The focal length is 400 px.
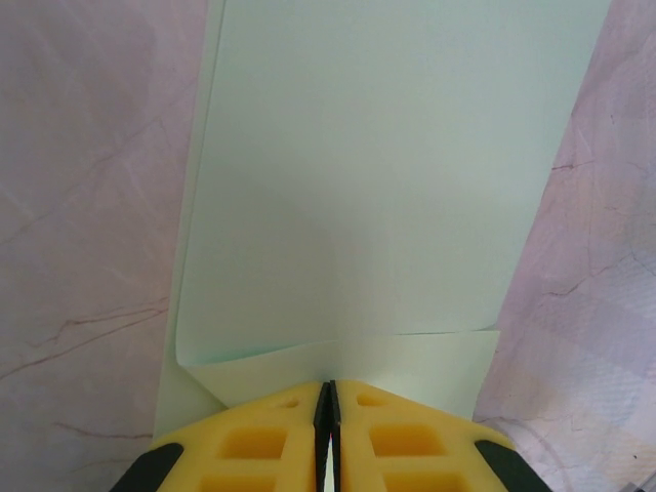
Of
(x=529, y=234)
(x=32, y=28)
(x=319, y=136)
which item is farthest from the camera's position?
(x=529, y=234)

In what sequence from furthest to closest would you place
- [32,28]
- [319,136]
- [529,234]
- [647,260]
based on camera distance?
[647,260] > [529,234] > [319,136] > [32,28]

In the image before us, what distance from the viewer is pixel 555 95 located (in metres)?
0.106

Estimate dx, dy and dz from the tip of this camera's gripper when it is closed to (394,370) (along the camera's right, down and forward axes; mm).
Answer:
(19, -2, 15)

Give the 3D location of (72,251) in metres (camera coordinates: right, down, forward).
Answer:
(-0.035, 0.001, 0.055)

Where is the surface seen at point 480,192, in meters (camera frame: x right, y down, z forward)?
(0.040, -0.014, 0.101)

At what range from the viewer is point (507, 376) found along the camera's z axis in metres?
0.144

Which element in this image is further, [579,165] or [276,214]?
[579,165]

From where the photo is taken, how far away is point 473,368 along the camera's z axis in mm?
132

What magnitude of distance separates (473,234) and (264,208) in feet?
0.199

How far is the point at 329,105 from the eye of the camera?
0.070 metres

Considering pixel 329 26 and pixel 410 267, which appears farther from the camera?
pixel 410 267

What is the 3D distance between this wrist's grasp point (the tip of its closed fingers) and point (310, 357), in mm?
11

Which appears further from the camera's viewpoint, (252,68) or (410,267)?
(410,267)

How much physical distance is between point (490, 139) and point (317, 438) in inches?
3.04

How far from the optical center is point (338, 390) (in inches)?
3.20

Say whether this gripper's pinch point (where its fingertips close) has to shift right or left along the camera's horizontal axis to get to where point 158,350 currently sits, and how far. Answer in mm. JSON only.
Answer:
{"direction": "left", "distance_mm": 28}

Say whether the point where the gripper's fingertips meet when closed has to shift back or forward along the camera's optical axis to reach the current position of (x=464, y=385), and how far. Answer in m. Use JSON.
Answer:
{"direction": "forward", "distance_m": 0.040}

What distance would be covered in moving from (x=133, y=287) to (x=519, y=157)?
97 mm

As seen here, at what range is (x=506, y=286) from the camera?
124 millimetres

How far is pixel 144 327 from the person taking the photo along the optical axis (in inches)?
2.53

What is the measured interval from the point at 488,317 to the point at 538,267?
25 mm

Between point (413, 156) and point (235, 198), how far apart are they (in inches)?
1.56

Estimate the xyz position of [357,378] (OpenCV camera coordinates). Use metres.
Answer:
(0.009, 0.033, 0.100)

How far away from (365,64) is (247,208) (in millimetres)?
33

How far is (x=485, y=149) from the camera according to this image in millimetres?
97

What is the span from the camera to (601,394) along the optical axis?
0.709 feet
